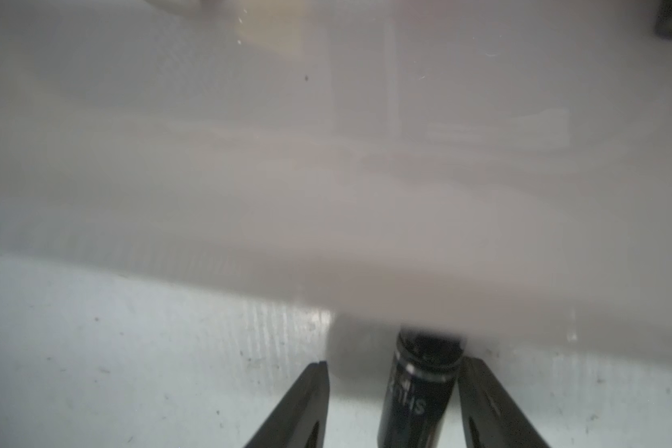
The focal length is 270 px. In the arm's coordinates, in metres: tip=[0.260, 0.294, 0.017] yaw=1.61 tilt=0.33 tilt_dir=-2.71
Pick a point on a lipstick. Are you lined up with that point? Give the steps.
Lipstick: at (418, 400)
Where the gripper would land: (390, 373)
Error right in the picture ≈ 0.010 m
Error up in the picture ≈ -0.001 m
Picture right, in the arm's axes = (cos(yaw), sin(yaw)) = (cos(1.61), sin(1.61)) = (-0.039, 0.999)
Picture up, in the arm's axes = (-sin(yaw), cos(yaw)) = (-0.999, -0.039)
Move = error right × picture right + error up × picture up = 0.010 × (-0.039, 0.999) + (-0.001) × (-0.999, -0.039) = (0.001, 0.010) m
New position = tip + move = (0.260, 0.294) + (0.001, 0.010) = (0.261, 0.304) m
Length of the move = √(0.001² + 0.010²) = 0.010 m
Lined up (within 0.02 m)? 0.010 < 0.02, so yes
